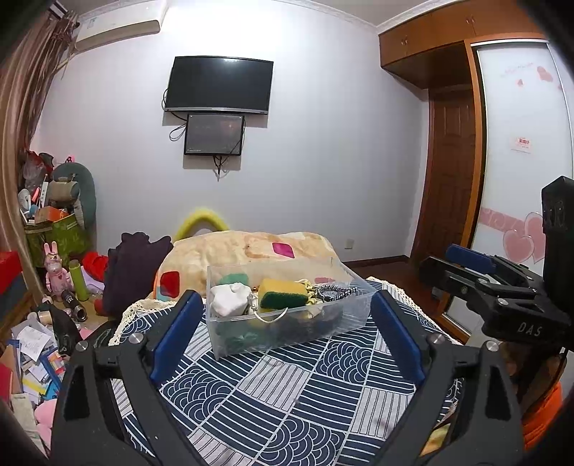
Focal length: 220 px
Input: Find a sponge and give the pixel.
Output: (283, 292)
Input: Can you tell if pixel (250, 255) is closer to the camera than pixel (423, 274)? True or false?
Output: false
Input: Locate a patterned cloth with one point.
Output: (272, 391)
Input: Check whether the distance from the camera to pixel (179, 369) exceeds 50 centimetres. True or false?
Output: false
